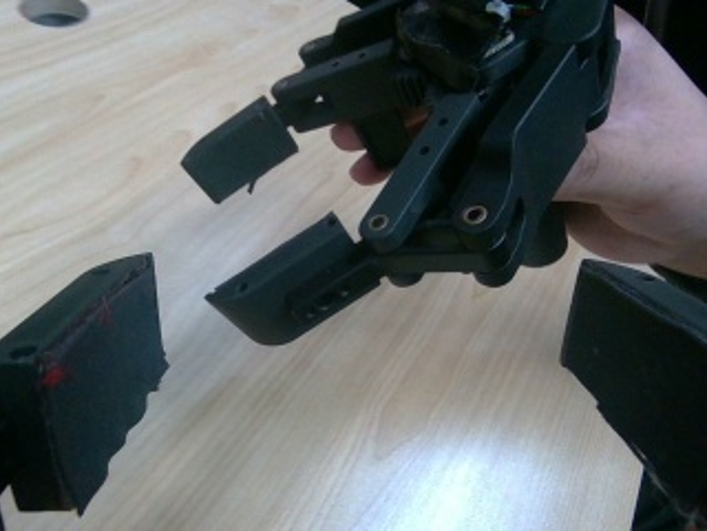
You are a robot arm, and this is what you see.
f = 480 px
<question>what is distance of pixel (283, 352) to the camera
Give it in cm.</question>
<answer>25.2 cm</answer>
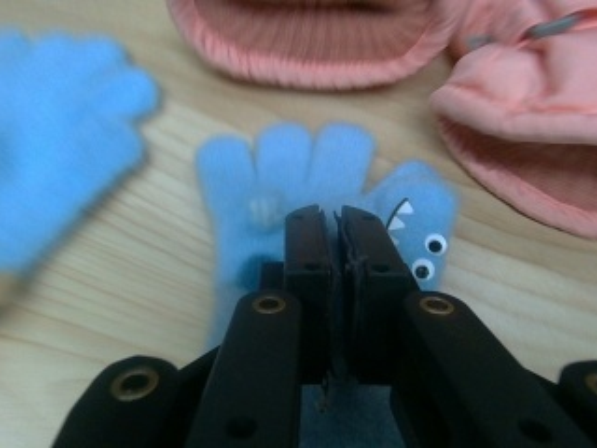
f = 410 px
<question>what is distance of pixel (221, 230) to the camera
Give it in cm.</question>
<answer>11.2 cm</answer>
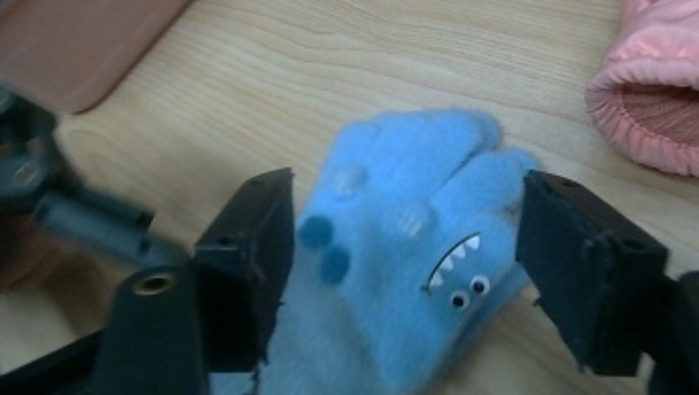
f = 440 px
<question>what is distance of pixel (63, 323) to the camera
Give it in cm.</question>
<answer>21.7 cm</answer>
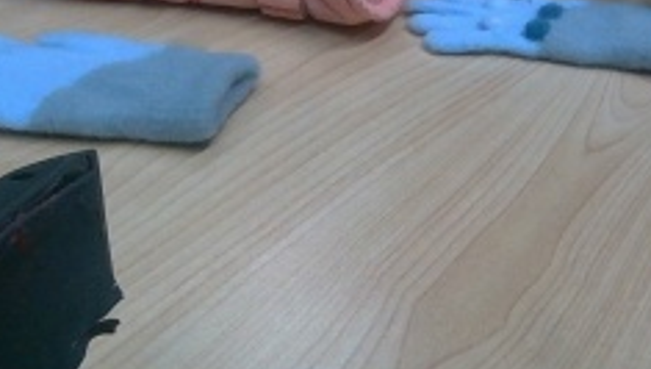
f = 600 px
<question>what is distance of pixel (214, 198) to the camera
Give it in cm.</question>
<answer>20.0 cm</answer>
